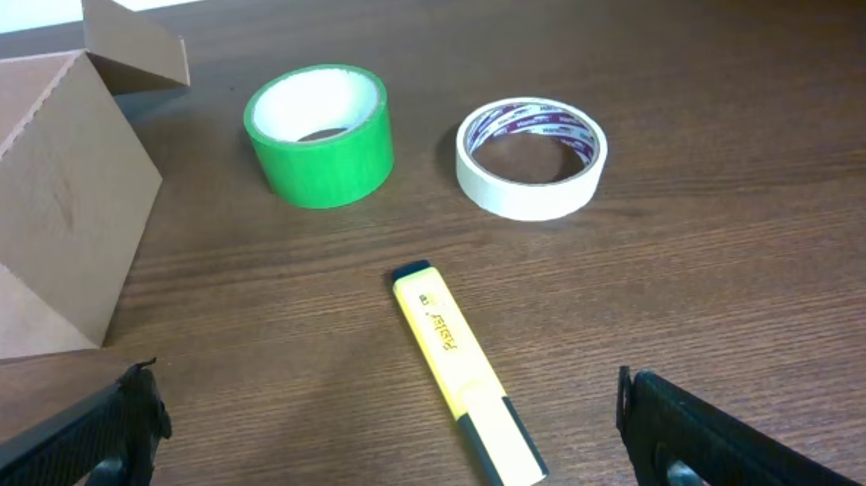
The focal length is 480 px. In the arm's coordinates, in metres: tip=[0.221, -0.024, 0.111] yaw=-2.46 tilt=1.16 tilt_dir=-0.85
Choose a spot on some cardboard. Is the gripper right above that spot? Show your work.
Cardboard: at (46, 178)
Spot straight below the gripper: below the image
Error right in the image: about -0.170 m
Error up in the image: about 0.127 m
Image right, in the arm's axes = (cos(yaw), sin(yaw)) = (cos(-2.46), sin(-2.46)) = (-0.777, -0.630)
Image up, in the arm's axes = (-sin(yaw), cos(yaw)) = (0.630, -0.777)
Move = error right * image right + error up * image up = -0.170 * (-0.777, -0.630) + 0.127 * (0.630, -0.777) = (0.212, 0.008) m
New position = tip + move = (0.221, -0.024) + (0.212, 0.008) = (0.433, -0.016) m
Distance to move = sqrt(0.212^2 + 0.008^2) = 0.212 m
Lined up (within 0.02 m)? 0.212 >= 0.02, so no
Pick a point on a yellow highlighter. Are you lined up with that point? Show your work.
Yellow highlighter: at (472, 388)
Spot straight below the gripper: below the image
Error right in the image: about 0.024 m
Error up in the image: about 0.045 m
Image right, in the arm's axes = (cos(yaw), sin(yaw)) = (cos(-2.46), sin(-2.46)) = (-0.777, -0.630)
Image up, in the arm's axes = (-sin(yaw), cos(yaw)) = (0.630, -0.777)
Move = error right * image right + error up * image up = 0.024 * (-0.777, -0.630) + 0.045 * (0.630, -0.777) = (0.010, -0.050) m
New position = tip + move = (0.221, -0.024) + (0.010, -0.050) = (0.231, -0.074) m
Distance to move = sqrt(0.010^2 + (-0.050)^2) = 0.051 m
Lined up (within 0.02 m)? 0.051 >= 0.02, so no
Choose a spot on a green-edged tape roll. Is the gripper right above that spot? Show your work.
Green-edged tape roll: at (326, 171)
Spot straight below the gripper: below the image
Error right in the image: about -0.048 m
Error up in the image: about 0.172 m
Image right, in the arm's axes = (cos(yaw), sin(yaw)) = (cos(-2.46), sin(-2.46)) = (-0.777, -0.630)
Image up, in the arm's axes = (-sin(yaw), cos(yaw)) = (0.630, -0.777)
Move = error right * image right + error up * image up = -0.048 * (-0.777, -0.630) + 0.172 * (0.630, -0.777) = (0.146, -0.103) m
New position = tip + move = (0.221, -0.024) + (0.146, -0.103) = (0.367, -0.127) m
Distance to move = sqrt(0.146^2 + (-0.103)^2) = 0.179 m
Lined up (within 0.02 m)? 0.179 >= 0.02, so no
